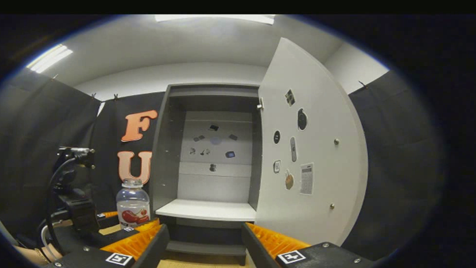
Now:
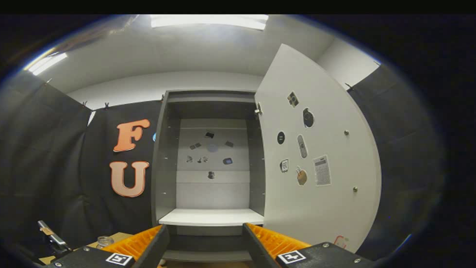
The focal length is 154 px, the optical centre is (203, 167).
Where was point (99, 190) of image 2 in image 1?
[107, 178]
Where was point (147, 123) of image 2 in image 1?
[154, 114]
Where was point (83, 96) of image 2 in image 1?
[91, 88]
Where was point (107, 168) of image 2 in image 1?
[115, 157]
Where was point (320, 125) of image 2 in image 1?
[311, 128]
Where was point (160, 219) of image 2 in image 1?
[158, 210]
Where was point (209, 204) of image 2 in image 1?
[209, 196]
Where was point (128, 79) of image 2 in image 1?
[138, 69]
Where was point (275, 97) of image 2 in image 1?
[275, 94]
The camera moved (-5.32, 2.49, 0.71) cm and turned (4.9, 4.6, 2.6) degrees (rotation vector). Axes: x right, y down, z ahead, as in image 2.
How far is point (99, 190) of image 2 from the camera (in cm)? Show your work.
In image 1: (107, 178)
Lens distortion: too large to triangulate
Depth by eye ≈ 93.9 cm
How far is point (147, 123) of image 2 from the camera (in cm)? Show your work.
In image 1: (154, 114)
Lens distortion: too large to triangulate
Depth by eye ≈ 101.8 cm
